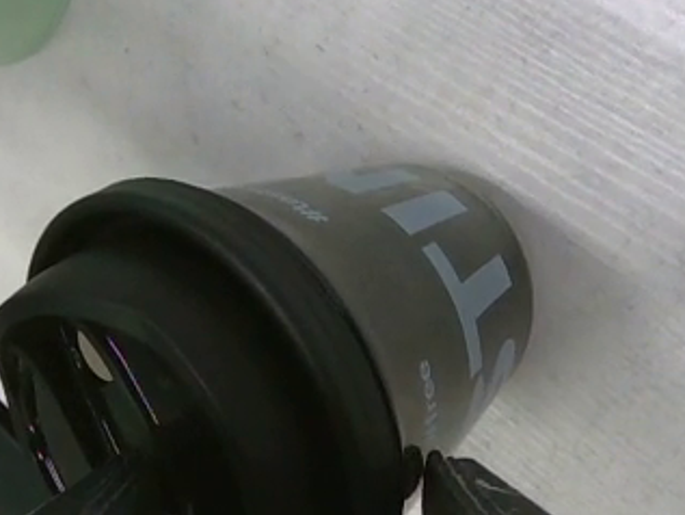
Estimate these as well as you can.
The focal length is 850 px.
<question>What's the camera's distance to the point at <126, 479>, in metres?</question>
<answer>Depth: 0.124 m.</answer>
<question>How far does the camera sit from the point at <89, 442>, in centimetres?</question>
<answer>Looks like 15.0 cm.</answer>
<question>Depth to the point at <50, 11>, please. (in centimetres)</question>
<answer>Somewhere near 27.7 cm.</answer>
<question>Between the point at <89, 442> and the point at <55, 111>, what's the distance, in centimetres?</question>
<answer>Roughly 17.9 cm.</answer>
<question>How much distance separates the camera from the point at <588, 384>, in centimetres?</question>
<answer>It's roughly 21.2 cm from the lens.</answer>
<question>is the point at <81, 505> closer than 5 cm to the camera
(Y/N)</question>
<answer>N</answer>
